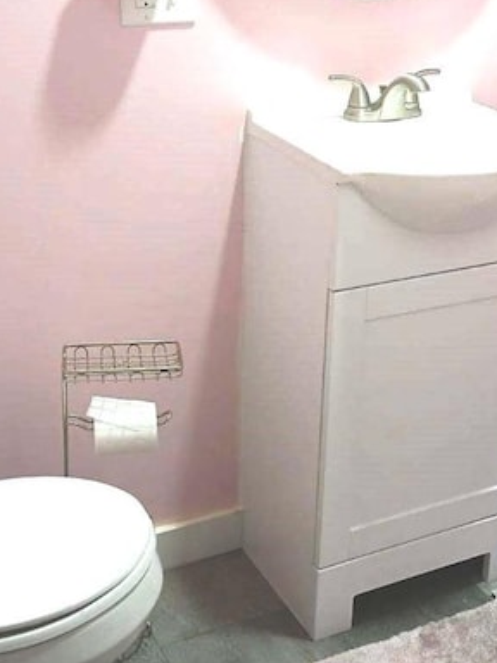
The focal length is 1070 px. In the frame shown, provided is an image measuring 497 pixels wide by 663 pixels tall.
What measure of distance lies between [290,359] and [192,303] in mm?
250

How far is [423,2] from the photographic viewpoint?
208cm

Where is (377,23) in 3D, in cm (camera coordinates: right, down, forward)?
(25, -61, 206)

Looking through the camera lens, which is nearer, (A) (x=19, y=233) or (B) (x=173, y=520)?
(A) (x=19, y=233)

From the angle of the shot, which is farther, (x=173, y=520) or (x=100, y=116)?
(x=173, y=520)

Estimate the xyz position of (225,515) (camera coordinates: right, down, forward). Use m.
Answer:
(-0.05, 0.40, 2.37)

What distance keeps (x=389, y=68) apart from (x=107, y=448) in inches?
36.5

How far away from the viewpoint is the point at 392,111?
6.74ft

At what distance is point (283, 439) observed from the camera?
2123 mm

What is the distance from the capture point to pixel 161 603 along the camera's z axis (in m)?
2.25

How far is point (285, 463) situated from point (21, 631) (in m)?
0.73

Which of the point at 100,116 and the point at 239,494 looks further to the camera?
the point at 239,494

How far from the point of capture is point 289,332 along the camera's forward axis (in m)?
2.02

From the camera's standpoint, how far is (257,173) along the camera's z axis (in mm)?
2034

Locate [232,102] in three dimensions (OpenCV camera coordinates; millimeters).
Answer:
(-31, -434, 2011)

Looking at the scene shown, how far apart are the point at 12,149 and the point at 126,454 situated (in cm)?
66

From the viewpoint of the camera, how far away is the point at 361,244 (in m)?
1.82

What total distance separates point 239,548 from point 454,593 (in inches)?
18.9

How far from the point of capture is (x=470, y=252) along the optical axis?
6.32 feet

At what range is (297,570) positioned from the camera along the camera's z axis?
215 centimetres

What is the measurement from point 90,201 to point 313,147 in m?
0.43
